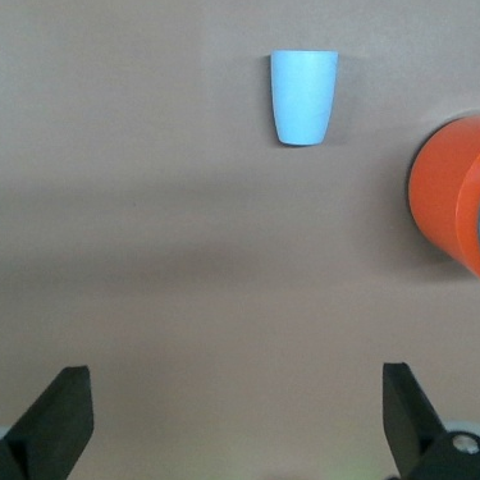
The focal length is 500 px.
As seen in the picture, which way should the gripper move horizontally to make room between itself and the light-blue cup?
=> Left
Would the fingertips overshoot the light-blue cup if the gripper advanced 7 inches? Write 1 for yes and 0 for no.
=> 0
